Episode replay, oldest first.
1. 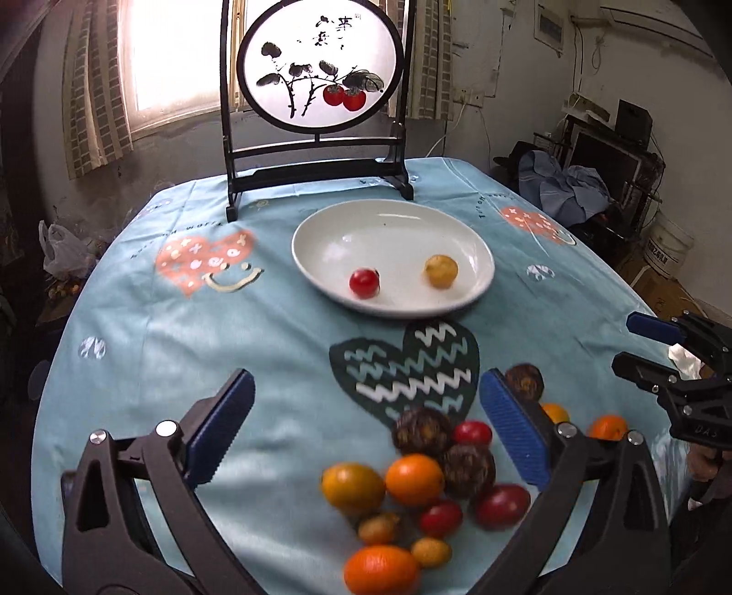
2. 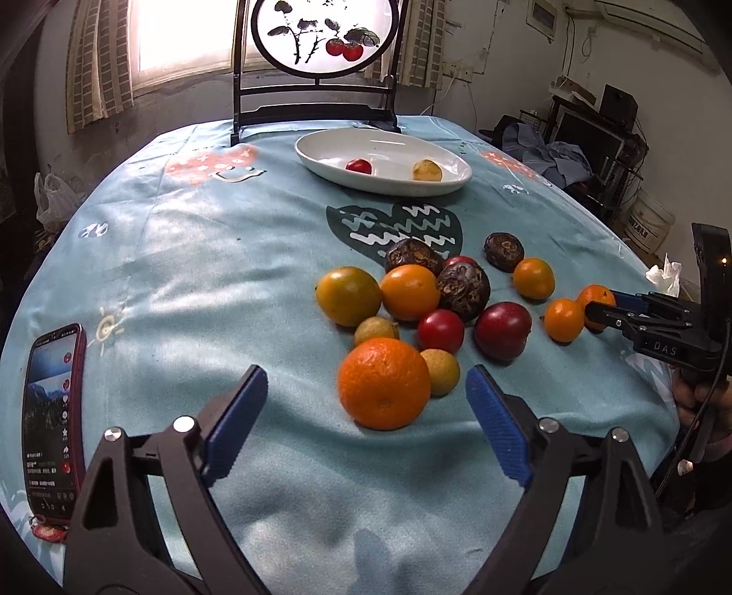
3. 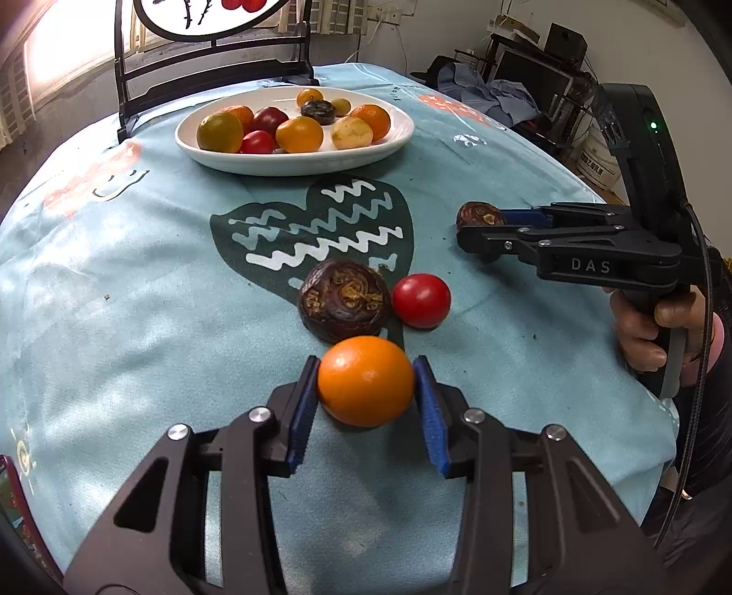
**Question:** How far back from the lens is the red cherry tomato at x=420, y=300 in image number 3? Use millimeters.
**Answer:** About 138 millimeters.

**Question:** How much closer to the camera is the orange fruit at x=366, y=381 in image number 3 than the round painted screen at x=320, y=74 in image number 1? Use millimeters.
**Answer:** 299 millimeters.

